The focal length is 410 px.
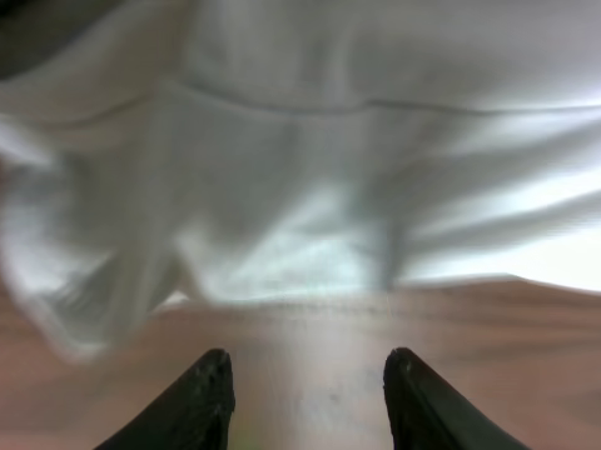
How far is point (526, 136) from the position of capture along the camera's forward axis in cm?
8.1

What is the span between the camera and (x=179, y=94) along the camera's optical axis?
7.2 cm

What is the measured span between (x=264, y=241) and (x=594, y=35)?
74 mm

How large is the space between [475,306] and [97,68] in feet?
0.345

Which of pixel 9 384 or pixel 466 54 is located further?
pixel 9 384

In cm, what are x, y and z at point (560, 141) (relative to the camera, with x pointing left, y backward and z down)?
(-5.3, -8.1, -1.7)

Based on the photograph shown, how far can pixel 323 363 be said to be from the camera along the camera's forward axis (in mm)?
123

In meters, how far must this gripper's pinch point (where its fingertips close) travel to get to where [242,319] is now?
0.023

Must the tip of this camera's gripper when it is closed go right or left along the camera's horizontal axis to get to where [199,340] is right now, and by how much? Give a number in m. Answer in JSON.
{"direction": "left", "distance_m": 0.029}

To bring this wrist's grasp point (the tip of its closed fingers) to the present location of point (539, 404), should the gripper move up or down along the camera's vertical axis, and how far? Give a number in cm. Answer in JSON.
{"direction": "down", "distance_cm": 3.2}

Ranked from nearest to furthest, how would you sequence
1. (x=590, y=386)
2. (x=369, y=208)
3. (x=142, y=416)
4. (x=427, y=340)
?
(x=142, y=416)
(x=369, y=208)
(x=427, y=340)
(x=590, y=386)

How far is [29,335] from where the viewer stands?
0.108 metres

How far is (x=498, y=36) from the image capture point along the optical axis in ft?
0.226

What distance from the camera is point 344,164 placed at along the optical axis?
8.2cm

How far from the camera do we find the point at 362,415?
143mm

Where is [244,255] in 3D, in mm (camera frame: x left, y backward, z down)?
(13, -95, 7)

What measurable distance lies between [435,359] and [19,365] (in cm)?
12.2

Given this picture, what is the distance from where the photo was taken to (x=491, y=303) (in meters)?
0.110

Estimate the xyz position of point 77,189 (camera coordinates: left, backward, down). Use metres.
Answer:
(0.045, -0.083, -0.007)

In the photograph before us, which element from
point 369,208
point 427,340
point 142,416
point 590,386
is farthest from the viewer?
point 590,386

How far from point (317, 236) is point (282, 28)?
4.4cm

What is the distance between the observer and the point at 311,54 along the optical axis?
0.227ft

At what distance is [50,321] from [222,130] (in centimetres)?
7.2

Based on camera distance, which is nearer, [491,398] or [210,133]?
[210,133]

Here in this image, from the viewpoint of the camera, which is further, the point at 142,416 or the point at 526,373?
the point at 526,373

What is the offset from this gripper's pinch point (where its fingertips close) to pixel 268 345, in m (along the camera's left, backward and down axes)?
(0.010, -0.021, 0.001)
